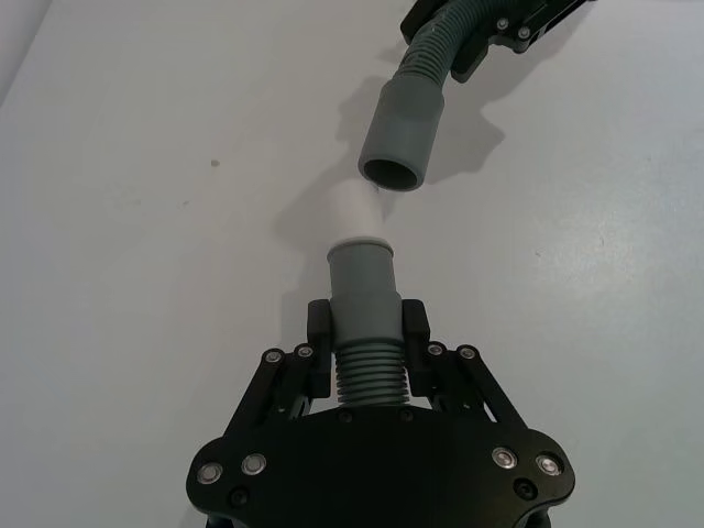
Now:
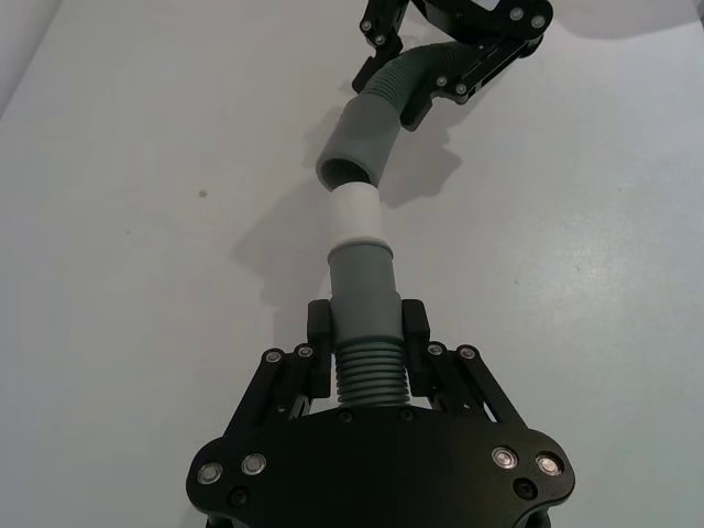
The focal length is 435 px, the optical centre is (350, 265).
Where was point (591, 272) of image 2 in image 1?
[616, 247]
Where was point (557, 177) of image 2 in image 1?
[582, 148]
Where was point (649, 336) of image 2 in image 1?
[677, 313]
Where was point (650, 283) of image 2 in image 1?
[679, 259]
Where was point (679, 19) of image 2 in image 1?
out of view
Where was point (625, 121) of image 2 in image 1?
[657, 88]
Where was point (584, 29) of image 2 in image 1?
out of view
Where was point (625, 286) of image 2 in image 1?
[652, 262]
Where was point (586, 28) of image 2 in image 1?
out of view
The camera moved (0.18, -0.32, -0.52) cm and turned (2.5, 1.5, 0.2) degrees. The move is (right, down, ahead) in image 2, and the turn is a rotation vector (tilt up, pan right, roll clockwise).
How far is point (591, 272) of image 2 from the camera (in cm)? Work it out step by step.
Match in image 1: (616, 247)
Lens distortion: small
Corrected for the turn = (616, 247) rotated by (-2.5, -1.5, -0.2) degrees = (600, 265)
Shift in x = 600 - 591 = 9 px, too small to triangulate
Depth by eye ≈ 21.2 cm
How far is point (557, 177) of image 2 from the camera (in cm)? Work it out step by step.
Match in image 1: (582, 148)
Lens distortion: small
Corrected for the turn = (582, 148) rotated by (-2.5, -1.5, -0.2) degrees = (565, 169)
Shift in x = 565 - 557 = 8 px, too small to triangulate
Depth by eye ≈ 23.1 cm
